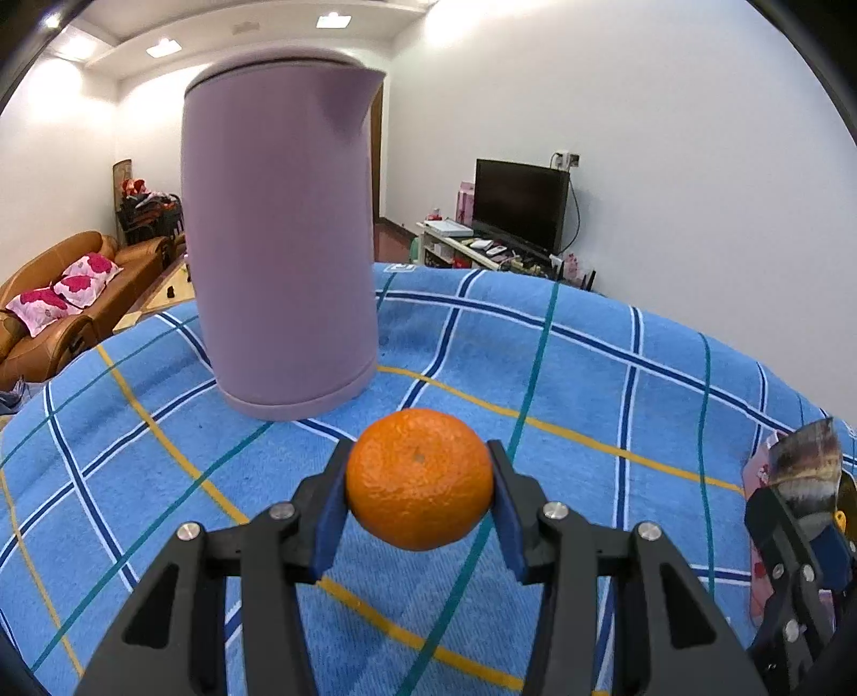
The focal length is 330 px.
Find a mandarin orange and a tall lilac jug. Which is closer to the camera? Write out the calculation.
Mandarin orange: pixel (418, 472), depth ≈ 8.7 cm
Tall lilac jug: pixel (275, 131), depth ≈ 11.6 cm
Compare the depths: 8.7 < 11.6
Closer to the camera: mandarin orange
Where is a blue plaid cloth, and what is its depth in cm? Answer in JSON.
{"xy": [629, 402], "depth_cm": 21.3}
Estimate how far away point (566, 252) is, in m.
1.524
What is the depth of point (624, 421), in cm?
20.6
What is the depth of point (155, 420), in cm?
18.2
